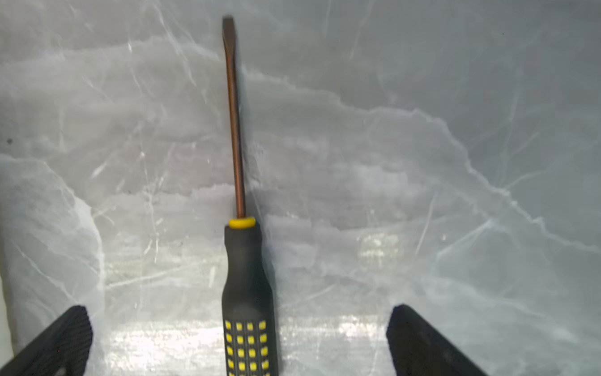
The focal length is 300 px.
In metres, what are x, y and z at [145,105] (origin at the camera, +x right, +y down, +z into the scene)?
(-0.087, -0.043, 0.153)

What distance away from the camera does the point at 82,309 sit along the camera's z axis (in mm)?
84

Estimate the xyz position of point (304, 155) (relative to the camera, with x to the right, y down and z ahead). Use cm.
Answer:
(0.1, -1.6, 16.1)

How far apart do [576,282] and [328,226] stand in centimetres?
11.8

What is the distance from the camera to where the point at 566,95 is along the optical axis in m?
0.162

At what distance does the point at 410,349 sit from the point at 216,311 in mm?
111

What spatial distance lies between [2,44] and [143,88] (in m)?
0.094

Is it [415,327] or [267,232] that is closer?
[415,327]

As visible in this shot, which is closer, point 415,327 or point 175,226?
point 415,327

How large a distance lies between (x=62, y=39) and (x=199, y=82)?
0.087 m

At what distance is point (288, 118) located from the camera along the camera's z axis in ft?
0.516

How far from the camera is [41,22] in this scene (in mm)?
143

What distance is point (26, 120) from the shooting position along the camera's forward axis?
151mm

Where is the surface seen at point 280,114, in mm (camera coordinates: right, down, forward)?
(-11, -37, 157)

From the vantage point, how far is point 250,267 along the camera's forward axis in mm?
153

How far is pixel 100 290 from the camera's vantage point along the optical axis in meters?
0.167

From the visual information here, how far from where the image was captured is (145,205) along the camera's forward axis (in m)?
0.161

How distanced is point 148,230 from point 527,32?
21.4 cm

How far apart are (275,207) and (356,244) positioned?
0.045 meters

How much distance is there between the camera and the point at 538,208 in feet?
0.557
